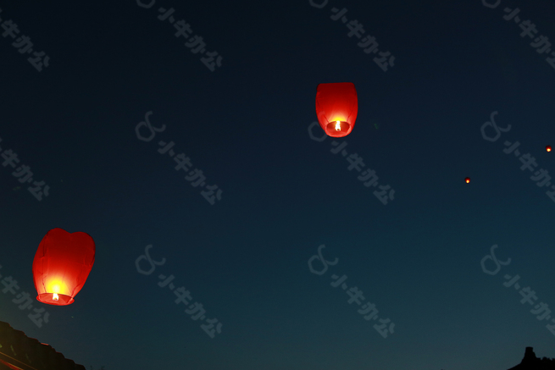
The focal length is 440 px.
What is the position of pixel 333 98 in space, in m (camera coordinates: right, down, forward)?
(0.63, -0.97, 4.94)

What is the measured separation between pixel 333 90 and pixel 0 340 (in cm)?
385

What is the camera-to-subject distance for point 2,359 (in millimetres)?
2803

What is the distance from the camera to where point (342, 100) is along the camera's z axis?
16.2ft

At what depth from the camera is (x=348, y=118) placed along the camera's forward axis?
4.96 metres

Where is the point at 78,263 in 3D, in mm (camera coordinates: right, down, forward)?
(-1962, 773, 4291)

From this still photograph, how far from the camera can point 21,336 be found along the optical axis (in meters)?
2.98

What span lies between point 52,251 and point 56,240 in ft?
0.36

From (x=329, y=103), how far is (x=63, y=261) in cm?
320

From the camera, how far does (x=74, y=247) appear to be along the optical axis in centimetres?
428

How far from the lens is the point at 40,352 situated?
3.12 metres

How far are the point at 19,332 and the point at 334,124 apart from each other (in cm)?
357

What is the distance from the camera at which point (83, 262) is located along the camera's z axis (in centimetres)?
435

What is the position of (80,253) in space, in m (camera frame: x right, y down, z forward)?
(-1.96, 0.68, 4.31)

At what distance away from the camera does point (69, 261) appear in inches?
166

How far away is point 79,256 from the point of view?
4.30 metres
